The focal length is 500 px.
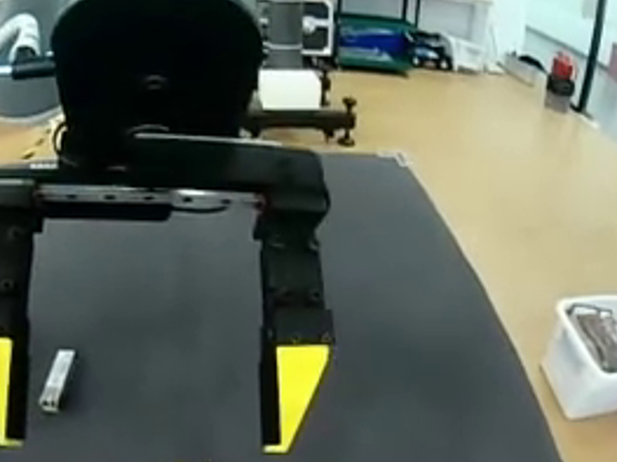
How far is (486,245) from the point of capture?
184.3cm

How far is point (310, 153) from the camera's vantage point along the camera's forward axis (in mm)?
195

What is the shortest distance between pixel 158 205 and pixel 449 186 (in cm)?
214.0

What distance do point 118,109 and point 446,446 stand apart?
29.4 cm

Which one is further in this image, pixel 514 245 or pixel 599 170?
pixel 599 170

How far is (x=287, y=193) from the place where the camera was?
0.611 ft

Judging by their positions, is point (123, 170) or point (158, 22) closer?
point (158, 22)

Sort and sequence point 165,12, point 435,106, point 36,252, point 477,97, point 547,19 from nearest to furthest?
point 165,12 < point 36,252 < point 435,106 < point 477,97 < point 547,19

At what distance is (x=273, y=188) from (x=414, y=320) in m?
0.267

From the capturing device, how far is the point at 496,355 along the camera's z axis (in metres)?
0.388

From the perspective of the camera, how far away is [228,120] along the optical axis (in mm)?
178

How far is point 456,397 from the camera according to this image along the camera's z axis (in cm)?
34.9

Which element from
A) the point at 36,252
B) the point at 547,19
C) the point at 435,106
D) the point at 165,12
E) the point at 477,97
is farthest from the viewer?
the point at 547,19

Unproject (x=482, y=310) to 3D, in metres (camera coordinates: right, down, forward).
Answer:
(0.162, 0.068, 0.434)

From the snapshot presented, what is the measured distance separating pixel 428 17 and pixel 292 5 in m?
2.376

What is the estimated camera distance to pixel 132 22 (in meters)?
0.131

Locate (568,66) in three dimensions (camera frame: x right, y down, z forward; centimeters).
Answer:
(221.4, -140.3, 357.5)

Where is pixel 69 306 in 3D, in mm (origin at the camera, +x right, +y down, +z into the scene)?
(-205, 63, 389)

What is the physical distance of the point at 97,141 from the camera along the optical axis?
171 millimetres

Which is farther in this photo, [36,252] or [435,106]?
[435,106]

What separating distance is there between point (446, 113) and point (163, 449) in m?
3.002

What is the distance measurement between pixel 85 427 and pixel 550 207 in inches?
90.24

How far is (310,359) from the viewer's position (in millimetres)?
165
